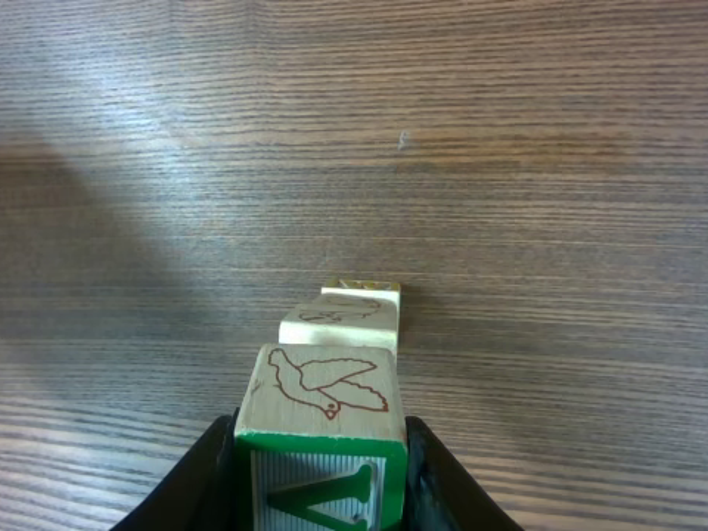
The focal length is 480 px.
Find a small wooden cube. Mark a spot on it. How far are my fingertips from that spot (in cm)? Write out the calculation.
Where the fingertips would meet: at (320, 439), depth ≈ 9.5 cm
Small wooden cube: at (320, 434), depth ≈ 8.0 cm
Ahead = object depth - fingertip depth = 8.0 - 9.5 = -1.5 cm
Right of the fingertips ≈ 0.0 cm
Down from the fingertips ≈ -0.6 cm
Total distance = sqrt(ahead^2 + right^2 + down^2) = sqrt((-1.5)^2 + 0.0^2 + (-0.6)^2) = 1.6 cm
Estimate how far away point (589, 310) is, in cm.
19.5
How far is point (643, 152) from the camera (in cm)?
18.7
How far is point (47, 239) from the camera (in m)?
0.235
